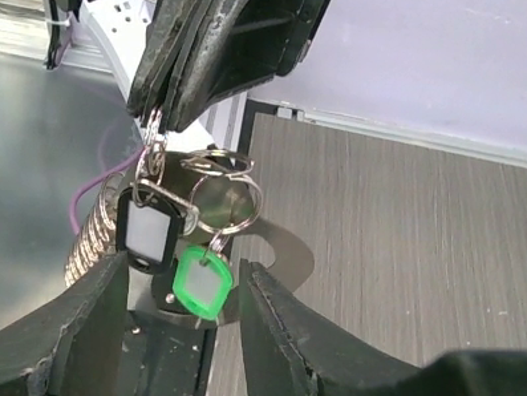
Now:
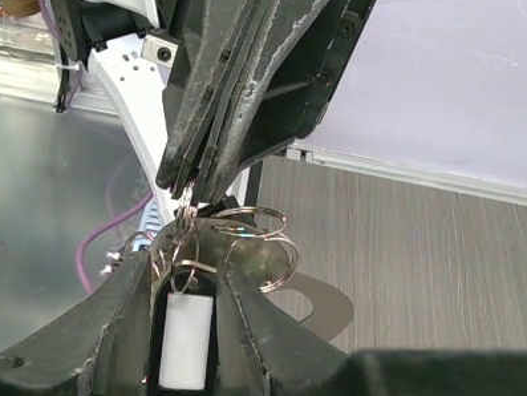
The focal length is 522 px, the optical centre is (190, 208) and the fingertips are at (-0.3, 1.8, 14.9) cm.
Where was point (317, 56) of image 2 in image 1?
out of view
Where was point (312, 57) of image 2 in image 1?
out of view
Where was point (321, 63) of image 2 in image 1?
out of view
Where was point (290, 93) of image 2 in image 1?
[266, 29]
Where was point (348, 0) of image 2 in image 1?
out of view
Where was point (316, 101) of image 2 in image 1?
[296, 39]
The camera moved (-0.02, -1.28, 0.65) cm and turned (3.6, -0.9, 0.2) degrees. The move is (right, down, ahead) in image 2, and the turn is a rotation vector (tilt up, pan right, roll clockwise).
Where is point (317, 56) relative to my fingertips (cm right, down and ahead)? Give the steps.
Match in image 1: out of view, so can't triangulate
Estimated depth ≈ 18.7 cm
Right of the camera = (x − centre x) × depth ÷ focal length = (317 − 190) × 18.7 ÷ 522 = 4.5 cm
Down from the camera = (y − centre y) × depth ÷ focal length = (56 − 208) × 18.7 ÷ 522 = -5.4 cm
Offset = (right, down, depth) − fingertips = (4.5, -5.4, 18.7) − (-0.3, 1.8, 14.9) = (4.8, -7.2, 3.8) cm
If I closed now, would that point be between the fingertips? no
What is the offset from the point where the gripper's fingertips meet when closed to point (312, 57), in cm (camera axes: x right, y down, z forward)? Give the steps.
Match in image 1: out of view, so can't triangulate
Estimated depth ≈ 18.7 cm
Right of the camera = (x − centre x) × depth ÷ focal length = (312 − 190) × 18.7 ÷ 522 = 4.4 cm
Down from the camera = (y − centre y) × depth ÷ focal length = (57 − 208) × 18.7 ÷ 522 = -5.4 cm
Offset = (right, down, depth) − fingertips = (4.4, -5.4, 18.7) − (-0.3, 1.8, 14.9) = (4.7, -7.2, 3.8) cm
If I closed now, would that point be between the fingertips? no
